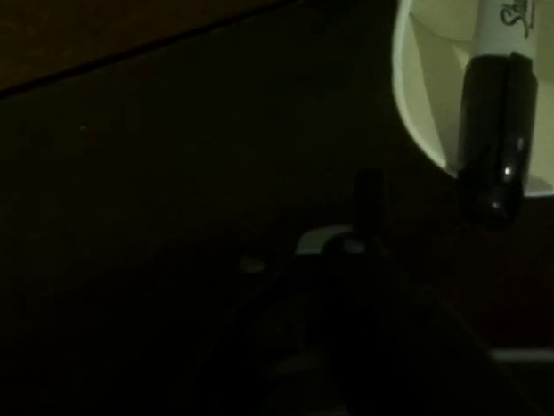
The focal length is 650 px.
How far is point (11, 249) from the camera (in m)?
0.313
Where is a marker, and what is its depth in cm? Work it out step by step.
Position in the image: (500, 83)
Endpoints: (471, 59), (533, 65)
Span in the image = sqrt((533 - 471)^2 + (65 - 59)^2) = 62 px
Physical span: about 1.8 cm
Distance from the camera = focal length * physical span / span in the image = 650 * 1.8 / 62 = 18.9 cm
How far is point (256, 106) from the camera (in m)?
0.291
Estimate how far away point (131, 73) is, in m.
0.281
